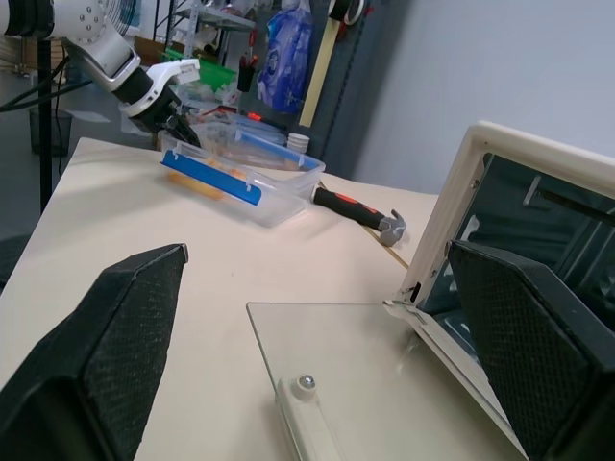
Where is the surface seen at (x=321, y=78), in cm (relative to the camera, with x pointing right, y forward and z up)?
(5.4, 103.1, 41.1)

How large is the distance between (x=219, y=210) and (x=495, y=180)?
31.7 cm

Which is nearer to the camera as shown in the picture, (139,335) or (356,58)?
(139,335)

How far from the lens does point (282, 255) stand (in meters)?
0.42

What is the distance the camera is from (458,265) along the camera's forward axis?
97 millimetres

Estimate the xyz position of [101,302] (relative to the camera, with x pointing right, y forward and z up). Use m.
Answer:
(-0.035, 0.066, -0.013)

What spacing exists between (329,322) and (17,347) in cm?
21.5

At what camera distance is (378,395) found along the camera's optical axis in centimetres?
25.6

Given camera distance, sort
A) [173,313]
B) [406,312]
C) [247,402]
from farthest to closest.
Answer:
[406,312] > [247,402] > [173,313]

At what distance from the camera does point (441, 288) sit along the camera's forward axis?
0.32 m

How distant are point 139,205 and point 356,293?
0.861ft

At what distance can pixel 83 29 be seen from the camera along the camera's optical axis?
38.2cm

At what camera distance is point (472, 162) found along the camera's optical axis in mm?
277

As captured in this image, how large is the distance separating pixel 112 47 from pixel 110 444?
18.40 inches

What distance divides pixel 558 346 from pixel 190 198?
46.9 cm

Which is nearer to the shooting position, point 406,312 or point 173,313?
point 173,313

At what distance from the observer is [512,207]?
0.30 metres

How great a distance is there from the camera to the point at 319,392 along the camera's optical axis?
0.806 feet

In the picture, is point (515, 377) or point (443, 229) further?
point (443, 229)

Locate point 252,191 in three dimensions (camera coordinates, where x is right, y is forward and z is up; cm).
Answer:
(-5.9, 45.6, 4.5)

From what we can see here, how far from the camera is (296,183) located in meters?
0.50

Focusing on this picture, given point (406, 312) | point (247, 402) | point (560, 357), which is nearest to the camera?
point (560, 357)

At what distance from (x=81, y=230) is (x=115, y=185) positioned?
11.7 centimetres
